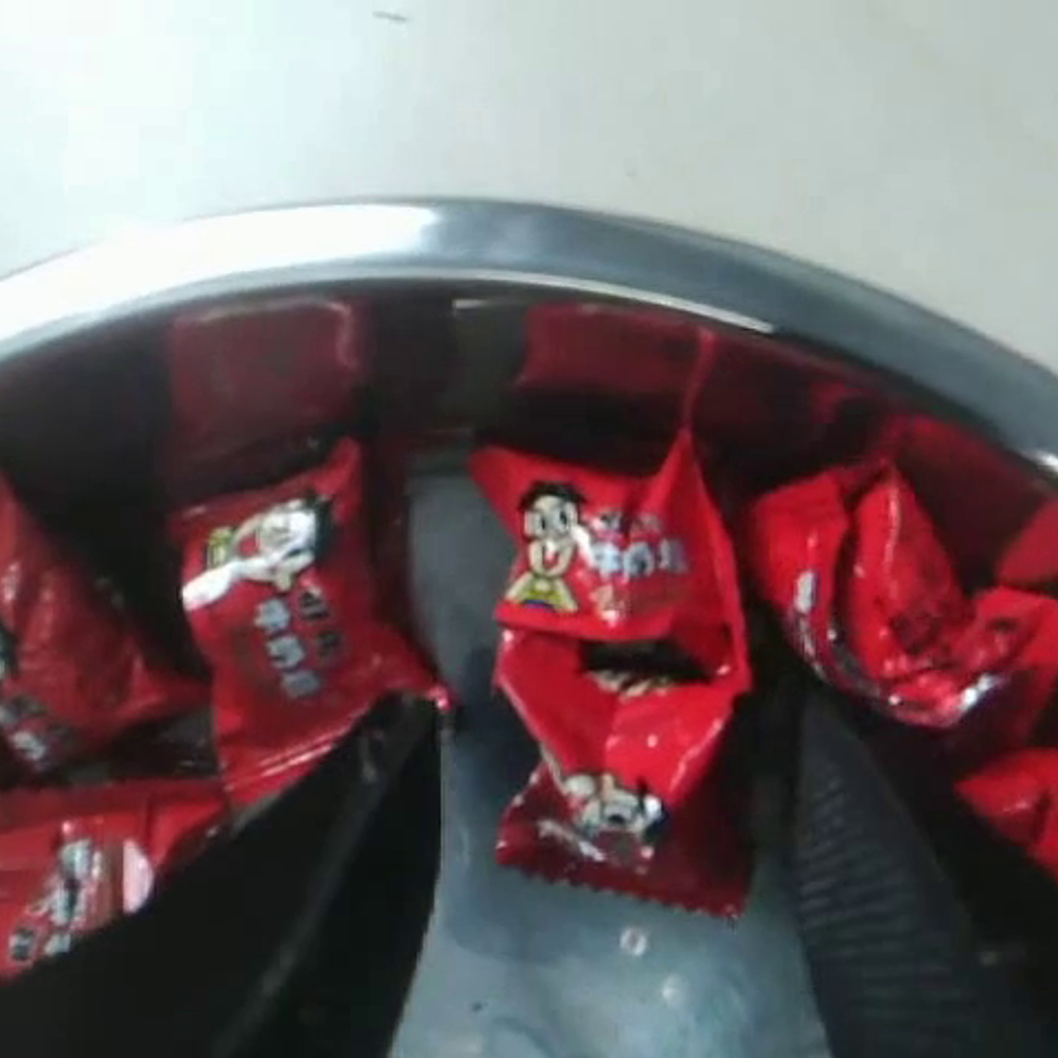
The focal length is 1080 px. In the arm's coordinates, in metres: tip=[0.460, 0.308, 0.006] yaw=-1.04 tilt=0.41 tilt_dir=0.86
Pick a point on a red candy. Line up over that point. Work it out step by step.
Red candy: pixel (629, 761)
Where the gripper would land: (625, 771)
Gap right in the picture ≈ 0.001 m
Gap up in the picture ≈ 0.002 m
Picture right, in the arm's axes = (cos(yaw), sin(yaw)) = (cos(-1.04), sin(-1.04)) = (0.506, -0.862)
Picture up, in the arm's axes = (-sin(yaw), cos(yaw)) = (0.862, 0.506)
Move = gap right × picture right + gap up × picture up = 0.001 × (0.506, -0.862) + 0.002 × (0.862, 0.506) = (0.002, 0.000) m
Target = tip + move = (0.460, 0.308) + (0.002, 0.000) = (0.462, 0.308) m
Length of the move = √(0.002² + 0.000²) = 0.002 m
Already lined up (within 0.02 m)? 0.002 < 0.02, so yes
